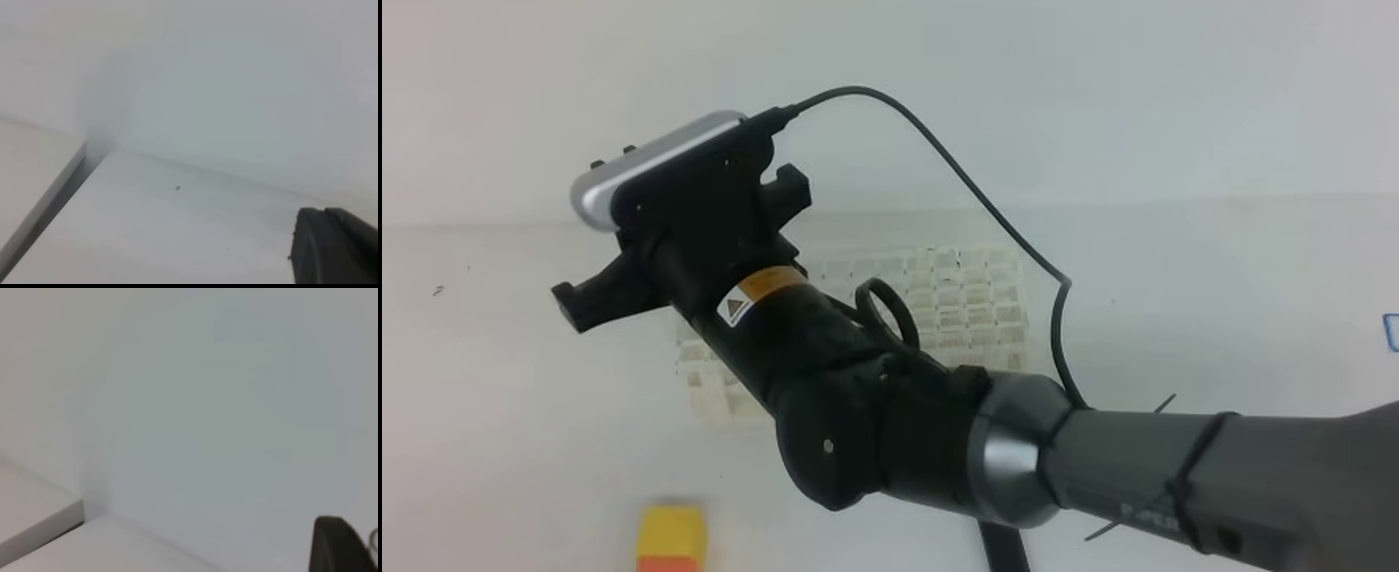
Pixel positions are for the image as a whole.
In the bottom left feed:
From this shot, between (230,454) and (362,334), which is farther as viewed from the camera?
(230,454)

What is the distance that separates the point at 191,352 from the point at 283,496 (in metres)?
0.136

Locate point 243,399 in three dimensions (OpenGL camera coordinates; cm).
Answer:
(4.2, 2.3, -33.6)

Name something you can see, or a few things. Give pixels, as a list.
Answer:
- test tube [373, 542]

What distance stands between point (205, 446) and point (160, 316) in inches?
4.45

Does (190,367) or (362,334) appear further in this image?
(190,367)

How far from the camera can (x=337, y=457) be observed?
0.308 meters

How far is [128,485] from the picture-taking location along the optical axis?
0.443 m

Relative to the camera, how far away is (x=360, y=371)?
280mm

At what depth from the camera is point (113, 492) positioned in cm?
45.9

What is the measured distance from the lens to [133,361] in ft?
1.268

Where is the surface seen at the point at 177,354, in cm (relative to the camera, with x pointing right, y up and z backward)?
(-1.0, 6.2, -35.7)

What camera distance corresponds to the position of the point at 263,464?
1.131 ft

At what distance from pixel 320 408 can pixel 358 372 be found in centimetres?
3.5

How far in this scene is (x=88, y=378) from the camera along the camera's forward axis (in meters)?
0.426

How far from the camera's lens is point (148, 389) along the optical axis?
387mm

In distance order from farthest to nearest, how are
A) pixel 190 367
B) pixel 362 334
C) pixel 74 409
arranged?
pixel 74 409 > pixel 190 367 > pixel 362 334

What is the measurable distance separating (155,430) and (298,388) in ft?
0.473
